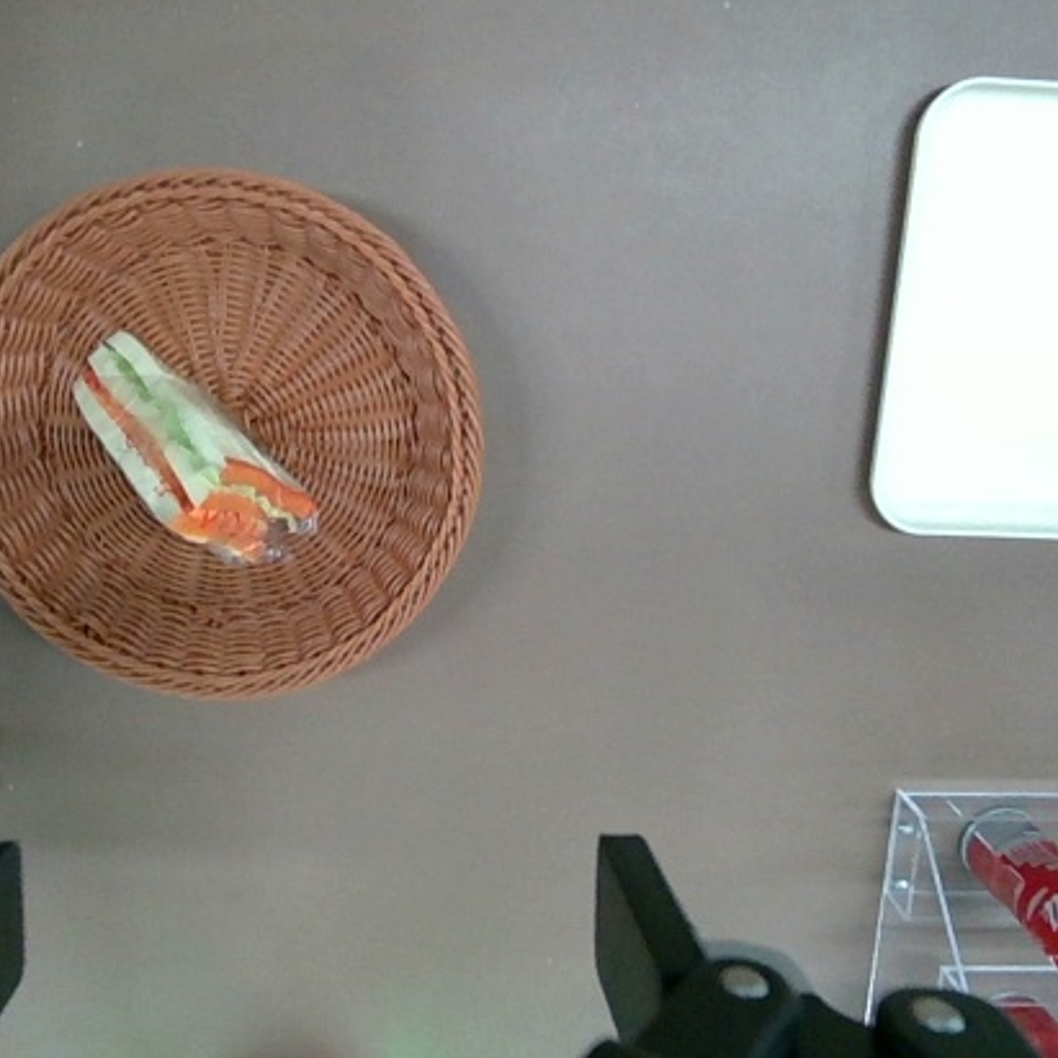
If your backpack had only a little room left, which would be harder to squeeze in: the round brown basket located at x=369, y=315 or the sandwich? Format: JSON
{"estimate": "the round brown basket"}
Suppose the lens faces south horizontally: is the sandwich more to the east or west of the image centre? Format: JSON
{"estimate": "east"}
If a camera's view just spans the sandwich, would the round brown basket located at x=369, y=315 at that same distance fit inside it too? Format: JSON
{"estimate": "no"}
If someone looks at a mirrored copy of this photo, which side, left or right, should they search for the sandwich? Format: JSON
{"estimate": "right"}
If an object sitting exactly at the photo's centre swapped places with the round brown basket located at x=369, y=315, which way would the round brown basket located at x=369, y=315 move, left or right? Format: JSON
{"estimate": "right"}
